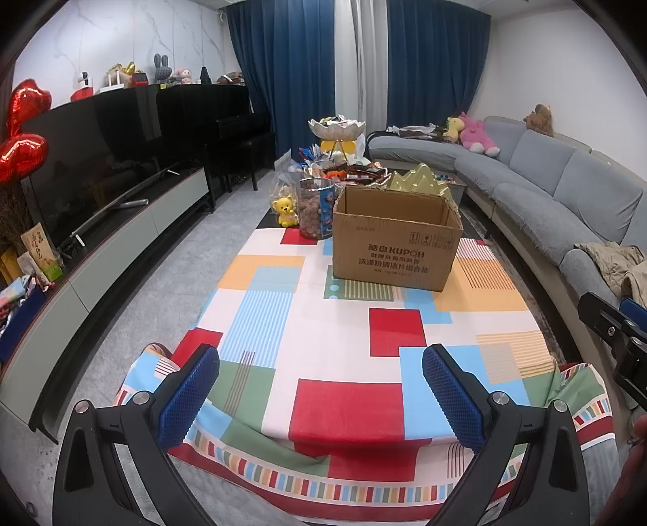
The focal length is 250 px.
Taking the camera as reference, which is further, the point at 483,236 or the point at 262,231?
the point at 483,236

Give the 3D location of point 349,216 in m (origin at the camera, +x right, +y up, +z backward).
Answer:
(0.049, 0.100, -0.414)

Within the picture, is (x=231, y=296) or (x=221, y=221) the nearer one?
(x=231, y=296)

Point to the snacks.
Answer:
[343, 169]

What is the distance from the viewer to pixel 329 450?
288 mm

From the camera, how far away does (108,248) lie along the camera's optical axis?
0.849 m

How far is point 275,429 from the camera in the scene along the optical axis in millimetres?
279

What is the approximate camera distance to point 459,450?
0.273 m

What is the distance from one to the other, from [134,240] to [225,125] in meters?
1.107

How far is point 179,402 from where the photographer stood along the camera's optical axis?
6.7cm

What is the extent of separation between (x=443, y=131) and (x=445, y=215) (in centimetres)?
224.5

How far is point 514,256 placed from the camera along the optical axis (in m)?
1.191

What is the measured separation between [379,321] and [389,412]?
0.166m

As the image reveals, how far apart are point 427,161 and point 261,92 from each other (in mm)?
1980

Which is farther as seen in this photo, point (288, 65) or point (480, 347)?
point (288, 65)

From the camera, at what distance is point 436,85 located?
1955 millimetres

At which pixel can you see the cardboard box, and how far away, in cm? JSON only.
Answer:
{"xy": [393, 253], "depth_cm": 43.7}

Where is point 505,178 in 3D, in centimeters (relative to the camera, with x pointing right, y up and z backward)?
(119.8, 62.5, -119.2)

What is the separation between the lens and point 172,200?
1303 millimetres
